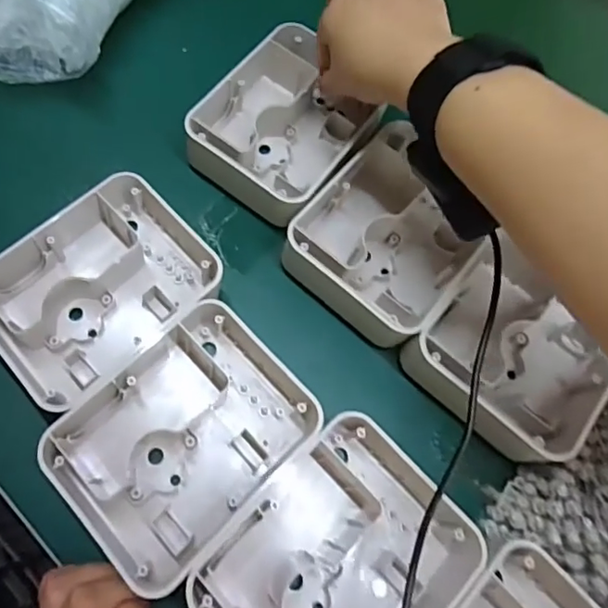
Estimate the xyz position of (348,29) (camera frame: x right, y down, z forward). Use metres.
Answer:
(0.026, -0.159, 0.305)

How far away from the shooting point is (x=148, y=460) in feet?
1.030

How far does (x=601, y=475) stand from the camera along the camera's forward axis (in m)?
0.318

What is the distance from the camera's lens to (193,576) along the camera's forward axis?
0.270 metres

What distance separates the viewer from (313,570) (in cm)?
31.5

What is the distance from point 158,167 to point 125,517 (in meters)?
0.235

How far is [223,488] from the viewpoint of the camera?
0.316 meters

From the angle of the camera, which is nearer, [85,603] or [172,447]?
[85,603]

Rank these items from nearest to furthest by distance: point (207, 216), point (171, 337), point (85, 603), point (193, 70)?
point (85, 603), point (171, 337), point (207, 216), point (193, 70)

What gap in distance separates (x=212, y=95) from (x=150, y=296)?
14.2cm

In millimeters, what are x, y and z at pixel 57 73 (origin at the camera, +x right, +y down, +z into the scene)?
(-170, -160, 345)

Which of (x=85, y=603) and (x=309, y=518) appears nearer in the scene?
(x=85, y=603)

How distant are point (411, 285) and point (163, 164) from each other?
0.649 feet

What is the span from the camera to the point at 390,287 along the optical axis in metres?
0.369

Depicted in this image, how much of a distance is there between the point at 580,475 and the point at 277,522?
16.3cm

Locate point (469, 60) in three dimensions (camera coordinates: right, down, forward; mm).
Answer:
(76, -114, 255)

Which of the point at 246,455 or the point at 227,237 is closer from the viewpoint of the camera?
the point at 246,455

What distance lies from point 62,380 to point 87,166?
16.2 centimetres

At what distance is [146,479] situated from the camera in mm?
311

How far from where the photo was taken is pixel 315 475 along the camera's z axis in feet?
1.073

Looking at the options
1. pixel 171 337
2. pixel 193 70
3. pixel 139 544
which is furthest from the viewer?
pixel 193 70

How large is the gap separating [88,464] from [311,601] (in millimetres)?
140

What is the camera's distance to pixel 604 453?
1.062ft
